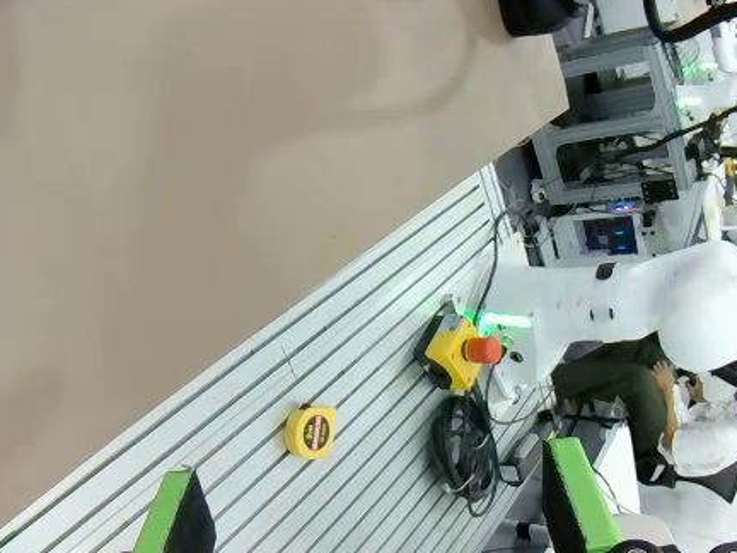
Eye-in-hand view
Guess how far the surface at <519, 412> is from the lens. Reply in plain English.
That's 103.0 centimetres.

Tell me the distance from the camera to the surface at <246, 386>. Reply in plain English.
About 62.9 centimetres from the camera.

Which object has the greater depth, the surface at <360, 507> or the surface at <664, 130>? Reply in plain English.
Looks like the surface at <664, 130>.

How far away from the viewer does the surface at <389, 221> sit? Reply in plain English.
Roughly 59.1 centimetres.

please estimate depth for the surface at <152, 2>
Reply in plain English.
Roughly 39.9 centimetres from the viewpoint.

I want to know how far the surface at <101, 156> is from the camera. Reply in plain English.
Somewhere near 37.2 centimetres.

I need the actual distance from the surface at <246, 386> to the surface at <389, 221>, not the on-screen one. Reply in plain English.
I get 22.6 centimetres.

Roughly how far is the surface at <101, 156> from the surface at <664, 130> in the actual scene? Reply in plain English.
I get 255.7 centimetres.

